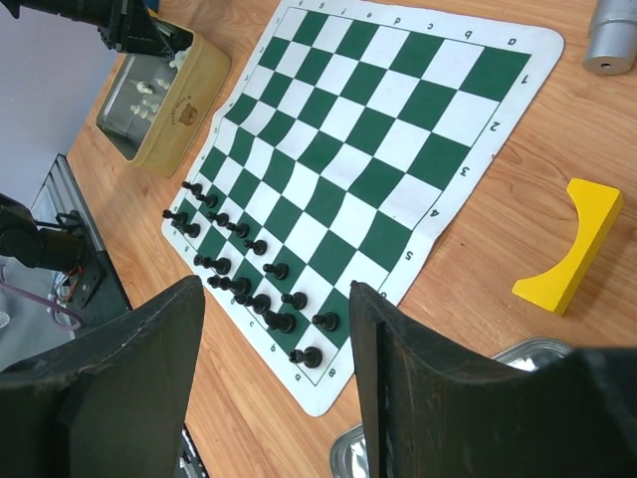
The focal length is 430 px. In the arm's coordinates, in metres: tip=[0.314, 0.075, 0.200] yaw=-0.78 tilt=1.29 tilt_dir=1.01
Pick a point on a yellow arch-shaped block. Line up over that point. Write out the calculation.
Yellow arch-shaped block: at (548, 289)
Where the gripper would land: (451, 336)
Error right in the picture ≈ 0.066 m
Error up in the picture ≈ 0.019 m
Picture right, in the arm's axes = (cos(yaw), sin(yaw)) = (cos(-0.78), sin(-0.78)) = (0.711, -0.703)
Picture up, in the arm's axes = (-sin(yaw), cos(yaw)) = (0.703, 0.711)
Move = error right × picture right + error up × picture up = 0.066 × (0.711, -0.703) + 0.019 × (0.703, 0.711) = (0.060, -0.033) m
New position = tip + move = (0.314, 0.075) + (0.060, -0.033) = (0.374, 0.042) m
Distance to move = √(0.060² + (-0.033)²) = 0.068 m
Lined up before the move (within 0.02 m)? 0.068 ≥ 0.02, so no
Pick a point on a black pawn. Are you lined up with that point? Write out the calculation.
Black pawn: at (309, 358)
Where the gripper would land: (451, 336)
Error right in the picture ≈ -0.117 m
Error up in the picture ≈ -0.009 m
Picture right, in the arm's axes = (cos(yaw), sin(yaw)) = (cos(-0.78), sin(-0.78)) = (0.711, -0.703)
Picture up, in the arm's axes = (-sin(yaw), cos(yaw)) = (0.703, 0.711)
Move = error right × picture right + error up × picture up = -0.117 × (0.711, -0.703) + (-0.009) × (0.703, 0.711) = (-0.090, 0.076) m
New position = tip + move = (0.314, 0.075) + (-0.090, 0.076) = (0.224, 0.151) m
Distance to move = √((-0.090)² + 0.076²) = 0.118 m
Lined up (within 0.02 m)? 0.118 ≥ 0.02, so no
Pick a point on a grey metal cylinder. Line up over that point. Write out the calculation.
Grey metal cylinder: at (622, 44)
Where the gripper would land: (451, 336)
Error right in the picture ≈ 0.127 m
Error up in the picture ≈ 0.153 m
Picture right, in the arm's axes = (cos(yaw), sin(yaw)) = (cos(-0.78), sin(-0.78)) = (0.711, -0.703)
Picture up, in the arm's axes = (-sin(yaw), cos(yaw)) = (0.703, 0.711)
Move = error right × picture right + error up × picture up = 0.127 × (0.711, -0.703) + 0.153 × (0.703, 0.711) = (0.198, 0.020) m
New position = tip + move = (0.314, 0.075) + (0.198, 0.020) = (0.512, 0.095) m
Distance to move = √(0.198² + 0.020²) = 0.199 m
Lined up before the move (within 0.02 m)? 0.199 ≥ 0.02, so no
